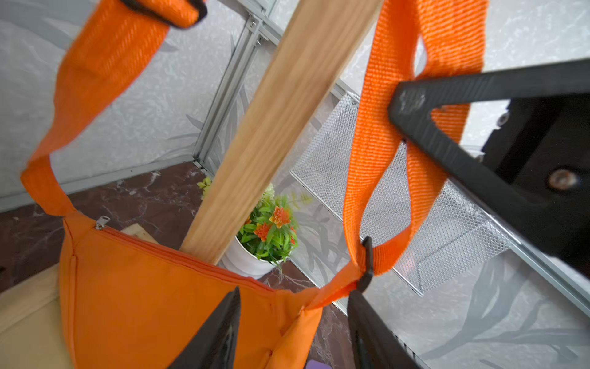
With +z pointing forward from the camera, does the strap at (449, 22) have the lesser z coordinate compared with the potted plant at (263, 244)?
yes
Which way should the camera turn, left or right, for the strap at (449, 22) to leave the frame before whatever is at the centre of the current view does?
left
Nudge the strap at (449, 22) a little leftward in the picture: are the potted plant at (263, 244) and the strap at (449, 22) then closer together or further apart?
closer together
